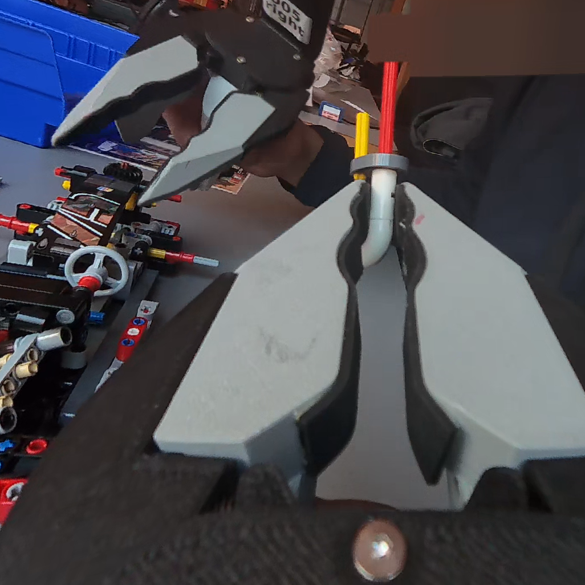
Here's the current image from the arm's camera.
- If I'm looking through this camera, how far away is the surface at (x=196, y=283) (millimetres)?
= 316
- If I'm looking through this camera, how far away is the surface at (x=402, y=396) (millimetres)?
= 265
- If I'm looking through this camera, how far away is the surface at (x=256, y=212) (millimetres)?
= 451
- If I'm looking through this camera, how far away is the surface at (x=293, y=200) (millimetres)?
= 510
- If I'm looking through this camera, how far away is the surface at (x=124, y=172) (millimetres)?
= 304
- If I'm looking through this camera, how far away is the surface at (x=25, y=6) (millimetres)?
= 565
